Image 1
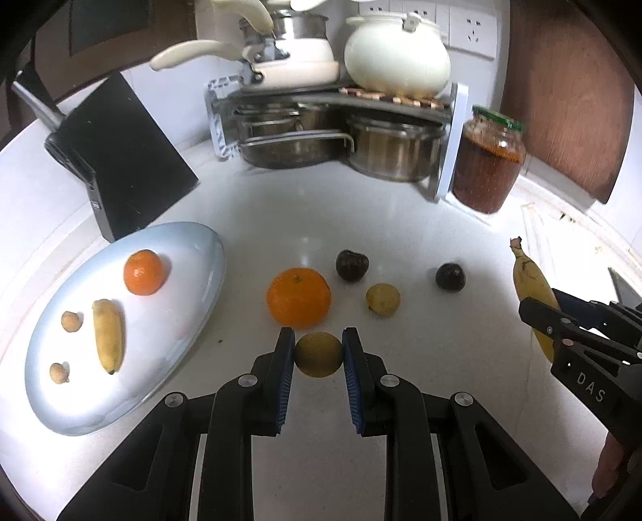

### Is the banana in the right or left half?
right

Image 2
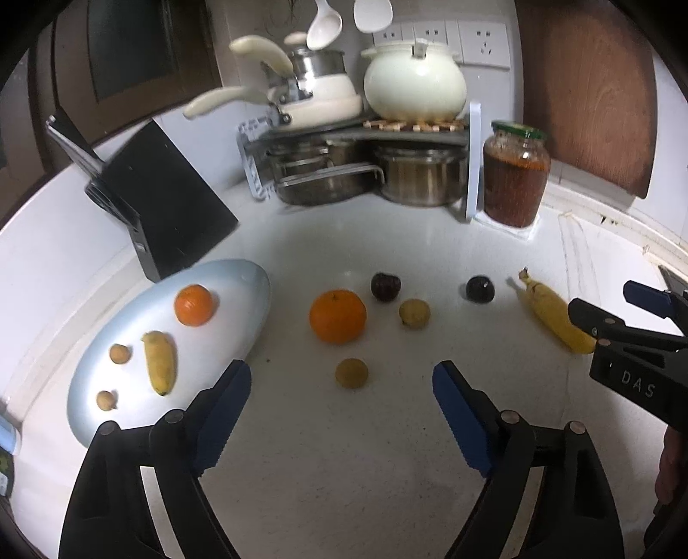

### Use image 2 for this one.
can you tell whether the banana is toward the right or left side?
left

